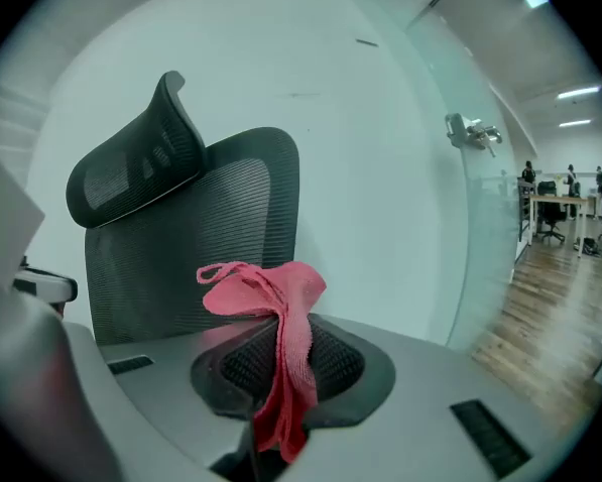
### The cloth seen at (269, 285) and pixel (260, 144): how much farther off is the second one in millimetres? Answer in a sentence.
The additional distance from the camera to pixel (260, 144), beyond the cloth seen at (269, 285), is 63 millimetres.

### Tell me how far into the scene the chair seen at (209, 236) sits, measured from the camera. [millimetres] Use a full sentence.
The camera's distance to the chair seen at (209, 236) comes out to 160 millimetres.

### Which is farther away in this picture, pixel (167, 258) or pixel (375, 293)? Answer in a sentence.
Comparing how far pixel (167, 258) and pixel (375, 293) are from the camera, the farther is pixel (375, 293).

